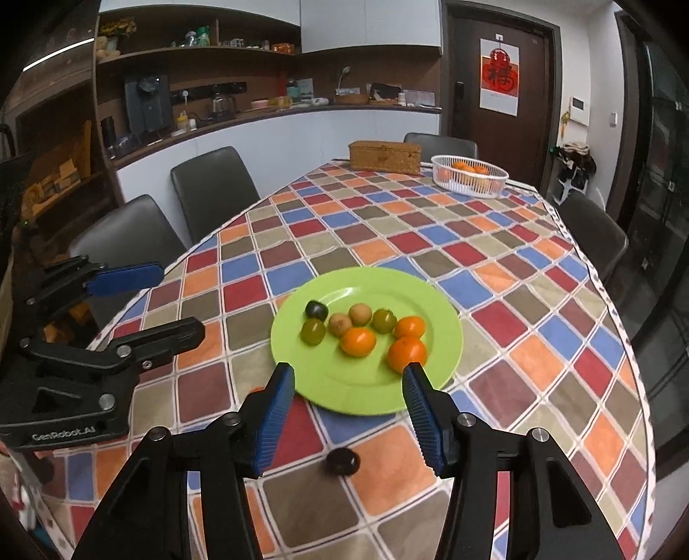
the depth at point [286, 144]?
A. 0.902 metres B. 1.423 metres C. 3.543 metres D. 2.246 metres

B

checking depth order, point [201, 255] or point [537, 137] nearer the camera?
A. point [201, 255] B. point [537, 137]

A

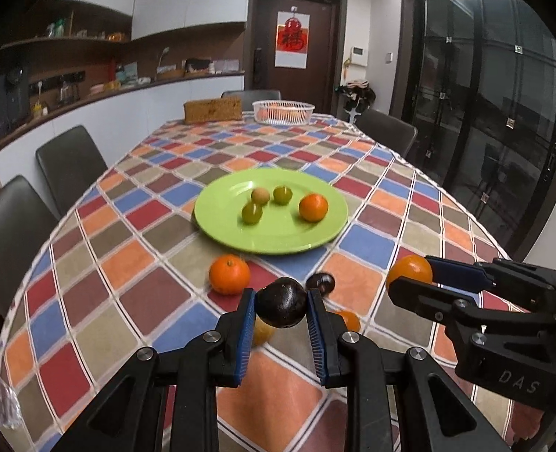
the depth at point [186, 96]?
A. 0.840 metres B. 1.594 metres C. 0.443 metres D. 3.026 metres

B

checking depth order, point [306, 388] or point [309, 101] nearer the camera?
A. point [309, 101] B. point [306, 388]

B

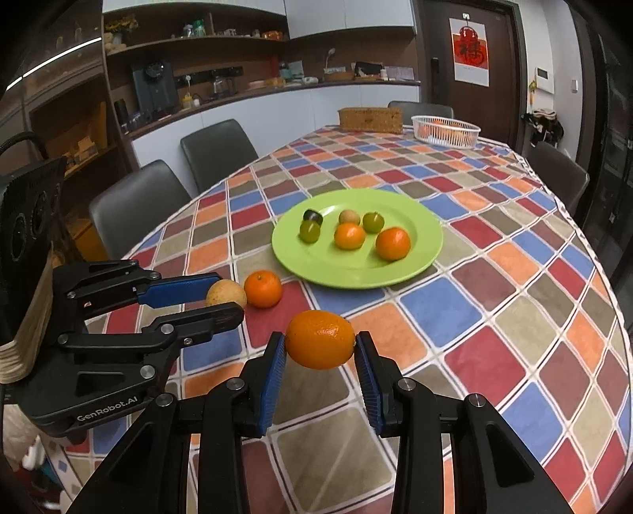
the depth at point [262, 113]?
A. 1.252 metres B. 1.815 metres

A

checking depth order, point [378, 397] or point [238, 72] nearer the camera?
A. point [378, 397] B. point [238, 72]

A

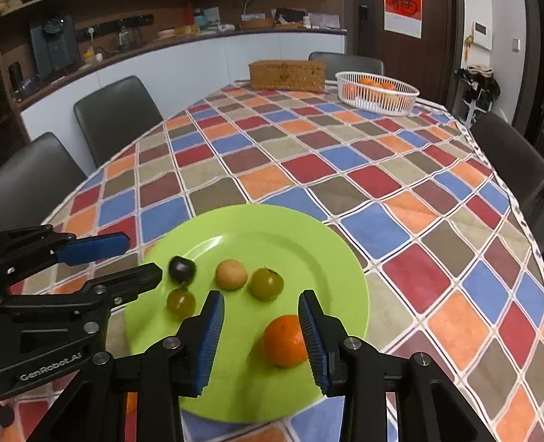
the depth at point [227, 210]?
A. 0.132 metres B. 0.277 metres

B

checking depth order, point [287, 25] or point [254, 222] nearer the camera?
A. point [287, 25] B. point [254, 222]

B

